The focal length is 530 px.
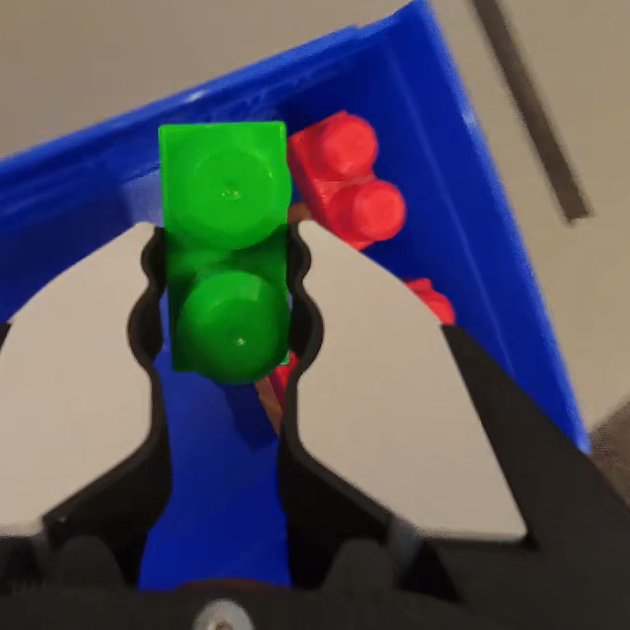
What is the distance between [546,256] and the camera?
1.282 feet

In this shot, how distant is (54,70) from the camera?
242 millimetres

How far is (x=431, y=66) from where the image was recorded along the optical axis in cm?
22.4

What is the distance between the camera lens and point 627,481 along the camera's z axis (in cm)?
151.2

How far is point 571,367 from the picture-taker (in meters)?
0.409

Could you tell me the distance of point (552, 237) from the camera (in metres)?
0.392

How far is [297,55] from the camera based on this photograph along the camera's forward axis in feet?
0.623

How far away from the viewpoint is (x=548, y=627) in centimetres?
6.1

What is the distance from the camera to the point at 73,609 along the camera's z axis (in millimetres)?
51
